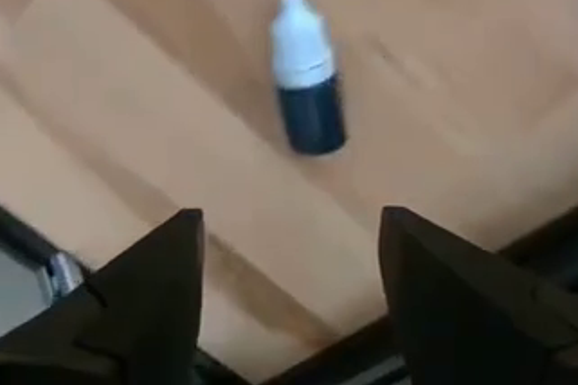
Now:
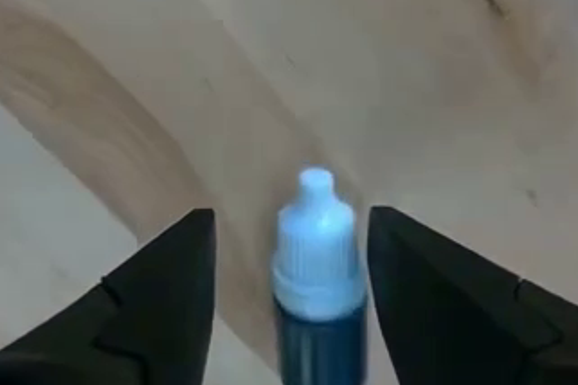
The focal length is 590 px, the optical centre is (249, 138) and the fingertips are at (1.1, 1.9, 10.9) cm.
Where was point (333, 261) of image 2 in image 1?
[310, 48]
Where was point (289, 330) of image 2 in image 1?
[288, 100]
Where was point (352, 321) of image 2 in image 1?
[329, 86]
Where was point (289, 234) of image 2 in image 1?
[277, 36]
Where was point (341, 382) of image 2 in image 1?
[331, 134]
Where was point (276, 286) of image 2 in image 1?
[268, 72]
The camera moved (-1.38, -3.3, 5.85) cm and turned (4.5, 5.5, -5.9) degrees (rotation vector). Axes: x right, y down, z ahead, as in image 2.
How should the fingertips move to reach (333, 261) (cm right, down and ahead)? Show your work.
Match in image 1: (310, 48)
Lens distortion: small
Without the rotation = (310, 48) rotated by (-4.5, -5.5, 5.9) degrees = (259, 99)
Disparity in y = 99 − 261 = -162 px
Pixels from centre = 99 − 138 = -39 px
Depth = (focal length × move down − pixels from centre × move ahead) / disparity = (590 × (-3.3) − (-39) × 5.85) / (-162) = (-1947 − (-228.15)) / (-162) = -1718.85 / (-162) = 10.6 cm
Right of the camera = (x − centre x) × depth / focal length = (333 − 249) × 10.6 / 590 = 1.5 cm
Down from the camera = (y − centre y) × depth / focal length = (261 − 138) × 10.6 / 590 = 2.2 cm
Offset = (right, down, depth) − fingertips = (1.5, 2.2, 10.6) − (1.1, 1.9, 10.9) = (0.4, 0.3, -0.3) cm
Between the fingers? yes
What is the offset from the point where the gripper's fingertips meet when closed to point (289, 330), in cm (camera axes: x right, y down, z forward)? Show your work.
Match in image 1: (288, 100)
Lens distortion: small
Without the rotation = (288, 100) rotated by (-4.5, -5.5, 5.9) degrees = (233, 148)
Disparity in y = 148 − 330 = -182 px
Pixels from centre = 148 − 138 = 10 px
Depth = (focal length × move down − pixels from centre × move ahead) / disparity = (590 × (-3.3) − 10 × 5.85) / (-182) = (-1947 − 58.5) / (-182) = -2005.5 / (-182) = 11.0 cm
Right of the camera = (x − centre x) × depth / focal length = (289 − 249) × 11.0 / 590 = 0.7 cm
Down from the camera = (y − centre y) × depth / focal length = (330 − 138) × 11.0 / 590 = 3.6 cm
Offset = (right, down, depth) − fingertips = (0.7, 3.6, 11.0) − (1.1, 1.9, 10.9) = (-0.4, 1.7, 0.1) cm
Between the fingers? maybe
